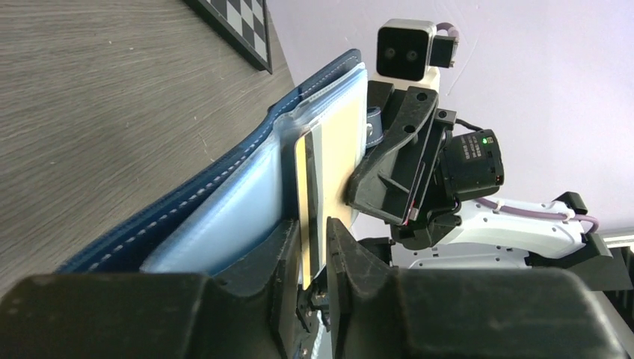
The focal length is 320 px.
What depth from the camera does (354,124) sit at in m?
0.161

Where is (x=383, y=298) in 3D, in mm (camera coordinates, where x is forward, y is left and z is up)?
(32, -7, -12)

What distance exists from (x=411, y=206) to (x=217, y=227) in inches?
6.69

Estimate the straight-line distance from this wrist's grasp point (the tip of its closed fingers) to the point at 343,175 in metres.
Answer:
0.032

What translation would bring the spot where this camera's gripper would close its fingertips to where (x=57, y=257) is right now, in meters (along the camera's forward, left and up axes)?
(0.055, 0.163, -0.031)

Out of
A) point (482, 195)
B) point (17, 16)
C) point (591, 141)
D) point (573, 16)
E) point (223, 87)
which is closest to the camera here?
point (17, 16)

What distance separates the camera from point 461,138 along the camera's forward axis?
0.304 meters

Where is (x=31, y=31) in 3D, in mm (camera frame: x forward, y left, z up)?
(216, 193, 100)

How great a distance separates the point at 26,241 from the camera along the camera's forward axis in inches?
7.50

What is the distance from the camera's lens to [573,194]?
1.398ft

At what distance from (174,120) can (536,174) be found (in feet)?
2.491

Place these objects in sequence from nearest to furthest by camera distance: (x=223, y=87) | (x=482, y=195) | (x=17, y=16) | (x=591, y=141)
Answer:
(x=17, y=16), (x=482, y=195), (x=223, y=87), (x=591, y=141)

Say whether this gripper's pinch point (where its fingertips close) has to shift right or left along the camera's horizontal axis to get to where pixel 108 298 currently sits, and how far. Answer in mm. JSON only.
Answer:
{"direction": "left", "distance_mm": 18}

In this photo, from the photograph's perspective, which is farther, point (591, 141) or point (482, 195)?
point (591, 141)

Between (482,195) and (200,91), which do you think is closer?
(482,195)

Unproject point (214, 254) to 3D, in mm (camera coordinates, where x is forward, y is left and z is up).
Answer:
(91, 29, -21)

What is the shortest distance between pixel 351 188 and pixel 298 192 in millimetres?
57

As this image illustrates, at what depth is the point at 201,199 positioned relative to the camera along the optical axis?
0.093 m

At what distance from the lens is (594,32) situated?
1.941 feet

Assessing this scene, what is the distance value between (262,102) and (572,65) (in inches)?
23.68

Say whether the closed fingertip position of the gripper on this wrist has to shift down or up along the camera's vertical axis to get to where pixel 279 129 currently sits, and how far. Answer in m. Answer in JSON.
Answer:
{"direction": "up", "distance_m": 0.037}

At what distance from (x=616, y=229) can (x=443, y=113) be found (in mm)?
806

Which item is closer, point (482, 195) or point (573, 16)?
point (482, 195)

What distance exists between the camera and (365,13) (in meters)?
0.635

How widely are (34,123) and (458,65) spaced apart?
26.69 inches

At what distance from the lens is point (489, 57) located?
637 mm

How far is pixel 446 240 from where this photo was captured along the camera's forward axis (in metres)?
0.383
